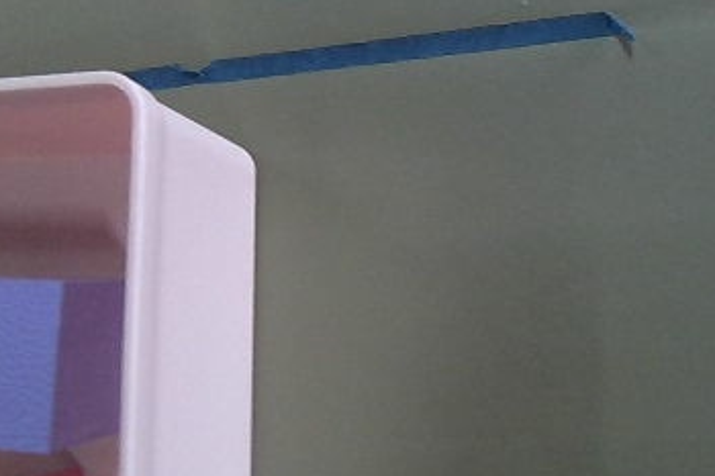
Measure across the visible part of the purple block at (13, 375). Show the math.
Physical size: about 6.1 cm
Endpoints: (12, 450), (16, 278)
Size in the image = sqrt((16 - 12)^2 + (450 - 278)^2) = 172 px
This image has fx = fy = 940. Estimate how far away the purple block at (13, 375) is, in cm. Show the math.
Depth = focal length * physical size / size in the image = 940 * 6.1 / 172 = 33.3 cm
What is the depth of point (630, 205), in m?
0.361
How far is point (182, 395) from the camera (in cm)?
31.9
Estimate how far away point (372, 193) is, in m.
0.382
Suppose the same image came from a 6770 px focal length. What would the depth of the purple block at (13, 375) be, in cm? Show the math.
Depth = focal length * physical size / size in the image = 6770 * 6.1 / 172 = 240.1 cm
